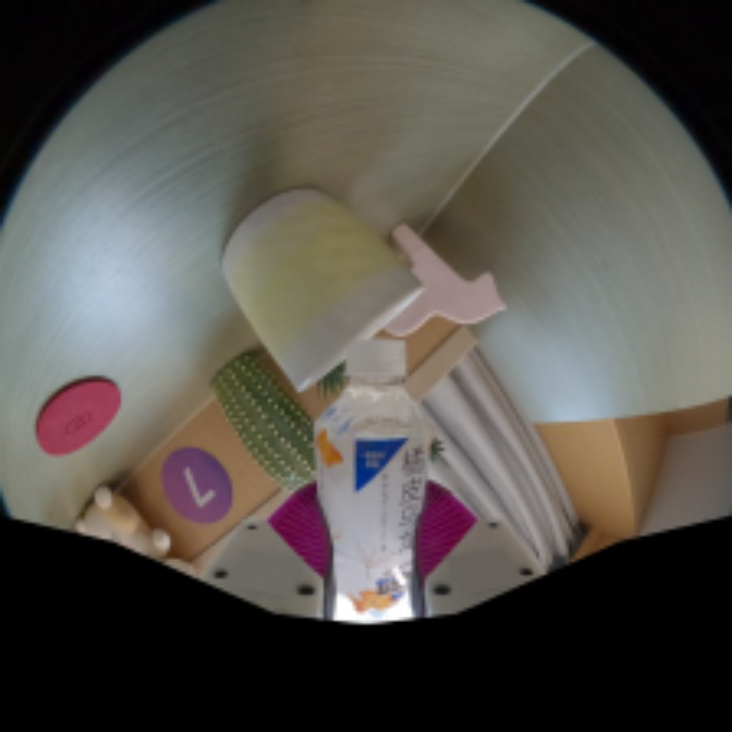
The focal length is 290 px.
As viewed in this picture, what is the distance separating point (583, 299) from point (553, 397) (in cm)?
19.9

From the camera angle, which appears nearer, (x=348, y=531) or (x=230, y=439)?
(x=348, y=531)

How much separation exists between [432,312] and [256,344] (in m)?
0.207

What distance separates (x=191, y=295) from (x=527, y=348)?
0.430 meters

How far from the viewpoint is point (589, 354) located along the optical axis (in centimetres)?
29.3

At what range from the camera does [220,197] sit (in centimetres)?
9.5

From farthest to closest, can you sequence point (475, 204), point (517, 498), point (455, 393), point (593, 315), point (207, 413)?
point (517, 498), point (455, 393), point (207, 413), point (475, 204), point (593, 315)

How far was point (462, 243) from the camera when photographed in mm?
364

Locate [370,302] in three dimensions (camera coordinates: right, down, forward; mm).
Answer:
(2, -26, 115)

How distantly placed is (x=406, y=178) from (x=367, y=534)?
0.820 ft

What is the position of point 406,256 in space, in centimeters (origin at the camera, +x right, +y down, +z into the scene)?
(4.9, -13.2, 32.9)

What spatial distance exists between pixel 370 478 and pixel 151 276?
131 millimetres

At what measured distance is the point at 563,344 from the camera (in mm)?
325

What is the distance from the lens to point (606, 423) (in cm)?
58.7

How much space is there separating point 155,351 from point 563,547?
1498mm

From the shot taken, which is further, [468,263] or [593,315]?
[468,263]

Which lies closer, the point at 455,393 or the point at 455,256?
the point at 455,256

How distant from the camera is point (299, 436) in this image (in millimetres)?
294

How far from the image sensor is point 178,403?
0.844ft

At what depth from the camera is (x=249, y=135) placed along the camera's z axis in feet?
0.241

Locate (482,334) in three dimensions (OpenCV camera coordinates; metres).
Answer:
(0.197, -0.051, 0.460)

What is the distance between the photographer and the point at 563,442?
80.6 cm

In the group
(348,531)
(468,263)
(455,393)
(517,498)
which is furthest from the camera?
(517,498)
